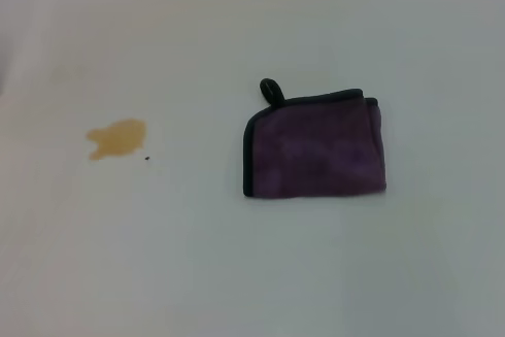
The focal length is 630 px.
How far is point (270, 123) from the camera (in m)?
0.590
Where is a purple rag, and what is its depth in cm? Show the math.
Location: (312, 146)
Edges: (244, 139), (380, 139)
Size in pixels = 380 − 244 = 136 px
Actual size ≈ 12.6 cm
Depth = focal length × actual size / size in pixels = 630 × 12.6 / 136 = 58.4 cm
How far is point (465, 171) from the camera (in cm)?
57.4
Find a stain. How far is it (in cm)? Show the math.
Location: (120, 137)
Edges: (96, 142), (145, 133)
Size in pixels = √((145 − 96)² + (142 − 133)²) = 50 px
Actual size ≈ 4.6 cm
Depth = focal length × actual size / size in pixels = 630 × 4.6 / 50 = 58.0 cm
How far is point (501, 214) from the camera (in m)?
0.549
